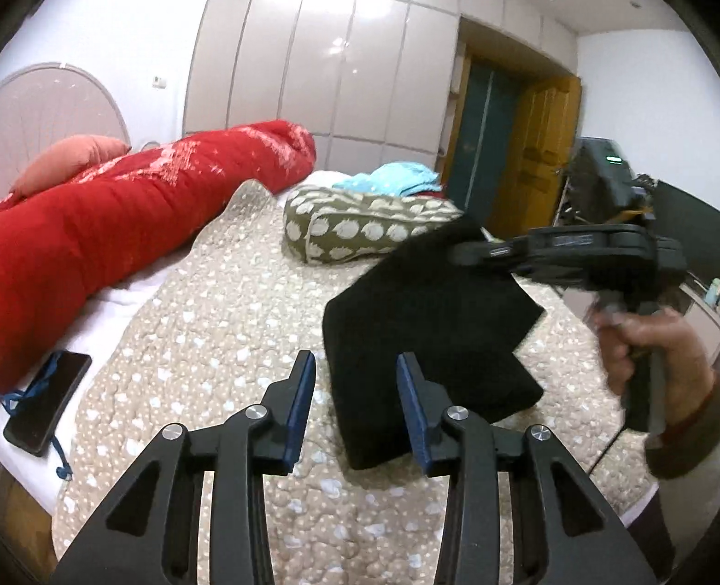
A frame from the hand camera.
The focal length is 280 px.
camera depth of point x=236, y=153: 59.4 cm
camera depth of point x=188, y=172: 43.8 cm
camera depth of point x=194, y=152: 49.4 cm
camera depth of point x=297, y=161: 102.2 cm
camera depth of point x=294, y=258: 52.5 cm
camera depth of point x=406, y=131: 199.4 cm
